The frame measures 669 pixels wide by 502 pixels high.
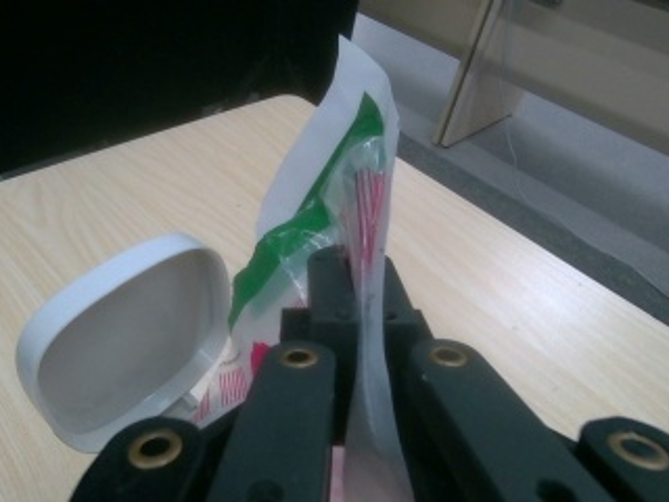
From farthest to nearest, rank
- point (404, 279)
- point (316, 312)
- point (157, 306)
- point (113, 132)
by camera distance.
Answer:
point (113, 132)
point (404, 279)
point (157, 306)
point (316, 312)

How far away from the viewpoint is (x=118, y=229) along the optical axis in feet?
1.25

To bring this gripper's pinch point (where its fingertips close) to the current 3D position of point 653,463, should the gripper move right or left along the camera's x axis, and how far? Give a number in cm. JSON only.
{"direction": "right", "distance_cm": 3.7}

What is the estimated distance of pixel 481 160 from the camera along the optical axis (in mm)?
1842

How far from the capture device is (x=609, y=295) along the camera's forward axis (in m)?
0.42

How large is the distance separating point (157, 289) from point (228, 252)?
0.24 metres

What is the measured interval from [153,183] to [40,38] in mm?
537

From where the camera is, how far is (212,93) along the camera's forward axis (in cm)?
111.4

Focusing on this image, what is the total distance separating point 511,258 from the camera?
1.441 feet

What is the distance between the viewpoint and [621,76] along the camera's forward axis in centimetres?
134.9

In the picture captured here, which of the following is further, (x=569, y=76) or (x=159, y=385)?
(x=569, y=76)

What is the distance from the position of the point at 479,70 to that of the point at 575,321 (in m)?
1.45

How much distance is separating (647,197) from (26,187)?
6.794 feet

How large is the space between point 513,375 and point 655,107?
1.34 meters

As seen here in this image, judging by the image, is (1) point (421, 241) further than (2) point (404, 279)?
Yes

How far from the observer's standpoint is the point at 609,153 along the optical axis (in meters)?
2.04

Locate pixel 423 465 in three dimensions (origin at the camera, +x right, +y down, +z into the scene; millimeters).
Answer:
(13, 32, 68)

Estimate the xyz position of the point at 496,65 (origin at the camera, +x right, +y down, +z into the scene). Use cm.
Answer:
(54.6, -62.8, 157.7)

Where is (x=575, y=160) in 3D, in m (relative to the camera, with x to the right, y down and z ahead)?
(1.000, -0.378, 1.957)

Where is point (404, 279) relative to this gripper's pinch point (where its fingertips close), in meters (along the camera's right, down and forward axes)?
(0.059, 0.018, 0.285)

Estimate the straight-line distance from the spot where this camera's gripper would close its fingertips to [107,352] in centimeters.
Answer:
8.2

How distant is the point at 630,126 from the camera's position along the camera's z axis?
1.39 meters

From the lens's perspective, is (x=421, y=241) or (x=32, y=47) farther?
(x=32, y=47)

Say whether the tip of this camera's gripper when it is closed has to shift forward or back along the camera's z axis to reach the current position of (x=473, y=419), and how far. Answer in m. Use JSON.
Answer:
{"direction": "back", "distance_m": 0.055}

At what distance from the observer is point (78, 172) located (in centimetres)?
42.3

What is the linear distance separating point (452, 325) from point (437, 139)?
1561mm

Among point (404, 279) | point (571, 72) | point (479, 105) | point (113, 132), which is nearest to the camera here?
point (404, 279)
